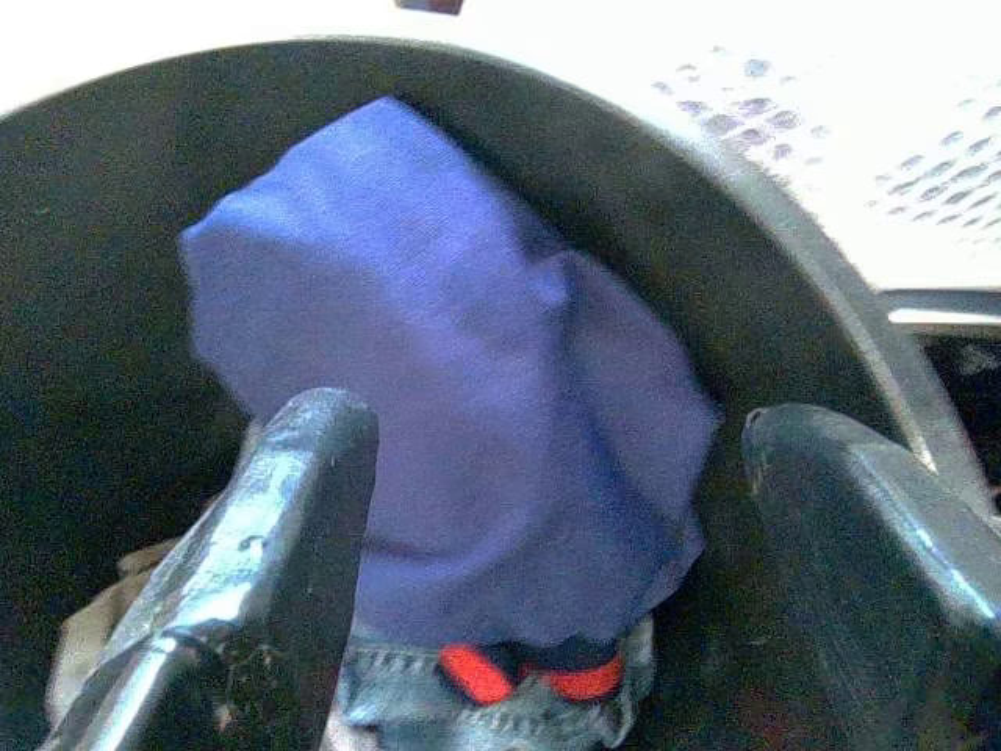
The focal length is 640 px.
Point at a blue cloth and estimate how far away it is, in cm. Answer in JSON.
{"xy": [377, 269], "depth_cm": 14.6}
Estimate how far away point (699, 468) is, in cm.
16.2
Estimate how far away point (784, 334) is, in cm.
13.5
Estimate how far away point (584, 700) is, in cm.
20.1
